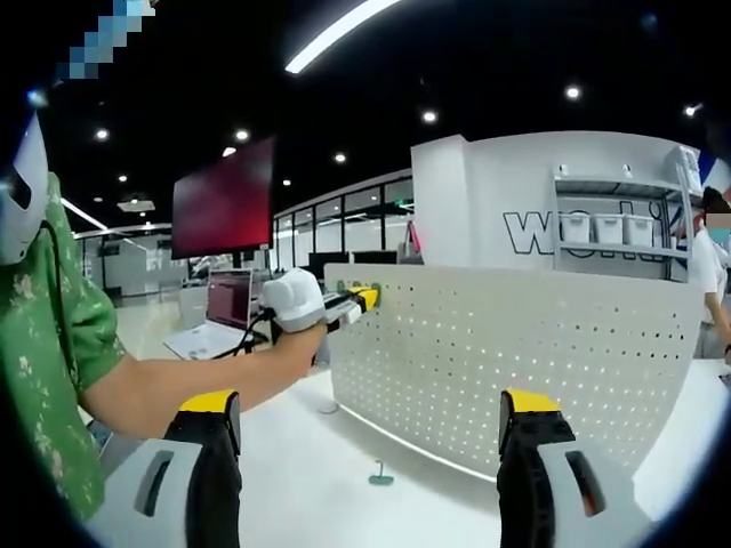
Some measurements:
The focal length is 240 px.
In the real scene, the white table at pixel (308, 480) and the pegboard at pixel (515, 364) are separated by 15.7in, point to point.
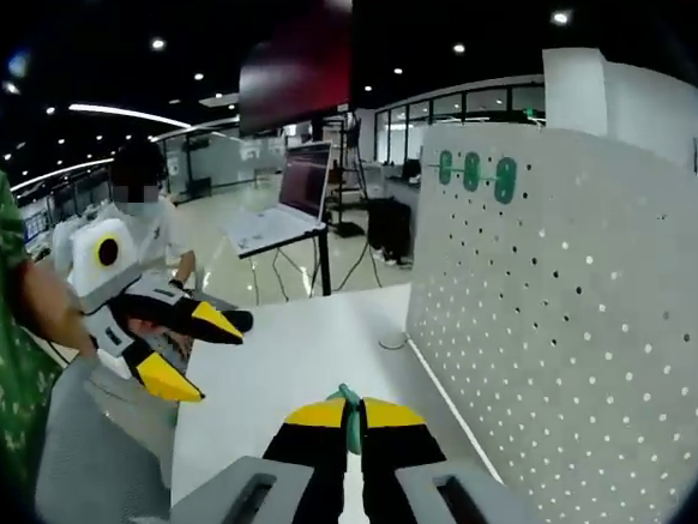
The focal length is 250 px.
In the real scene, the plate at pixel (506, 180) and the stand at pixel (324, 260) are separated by 30.4in, point to point.
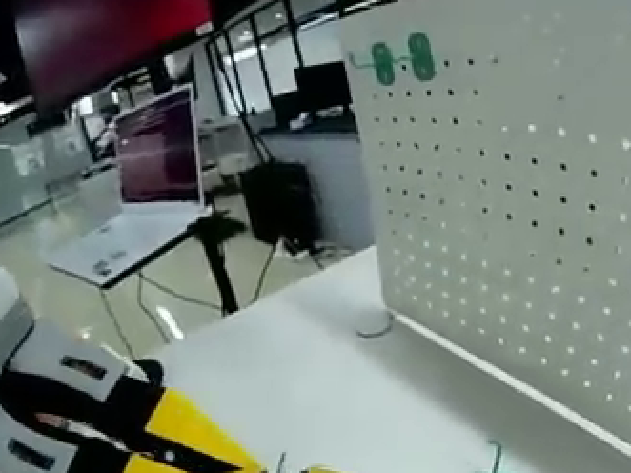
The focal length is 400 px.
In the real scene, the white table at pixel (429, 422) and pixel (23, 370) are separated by 13.4in, point to point.
